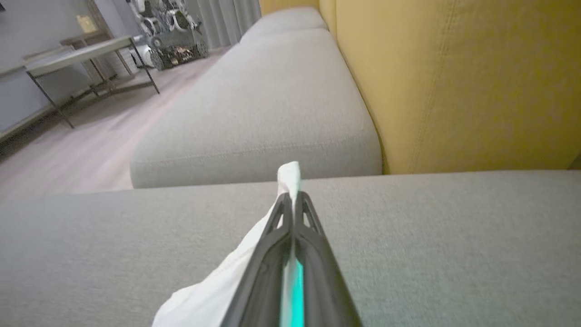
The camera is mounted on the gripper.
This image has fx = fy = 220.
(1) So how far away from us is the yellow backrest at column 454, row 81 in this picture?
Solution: 11.2in
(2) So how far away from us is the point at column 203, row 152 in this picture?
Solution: 17.7in
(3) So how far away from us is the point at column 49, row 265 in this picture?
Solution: 9.4in
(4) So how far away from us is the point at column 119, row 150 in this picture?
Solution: 50.2in
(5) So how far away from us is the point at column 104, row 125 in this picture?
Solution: 64.1in
